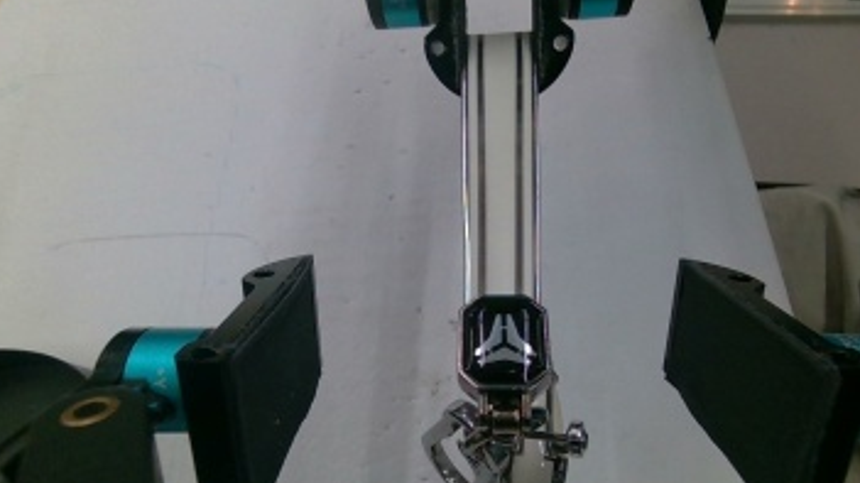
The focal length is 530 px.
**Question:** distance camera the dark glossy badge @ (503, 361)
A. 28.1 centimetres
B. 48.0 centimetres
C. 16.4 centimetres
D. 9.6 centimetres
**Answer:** D.

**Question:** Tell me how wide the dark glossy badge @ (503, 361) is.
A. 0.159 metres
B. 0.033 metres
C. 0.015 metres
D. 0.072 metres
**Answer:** C.

